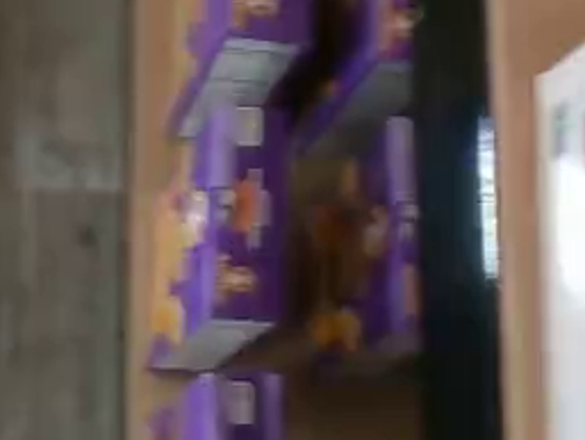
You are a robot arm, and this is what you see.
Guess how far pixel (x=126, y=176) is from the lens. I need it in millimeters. About 1109 mm.
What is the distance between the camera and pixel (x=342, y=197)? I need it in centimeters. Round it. About 97 cm.
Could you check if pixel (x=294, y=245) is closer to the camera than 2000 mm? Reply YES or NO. YES.
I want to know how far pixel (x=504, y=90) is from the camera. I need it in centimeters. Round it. About 38 cm.
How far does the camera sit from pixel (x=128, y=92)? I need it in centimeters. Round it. About 113 cm.
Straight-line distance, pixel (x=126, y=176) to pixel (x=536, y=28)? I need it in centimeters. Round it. About 75 cm.
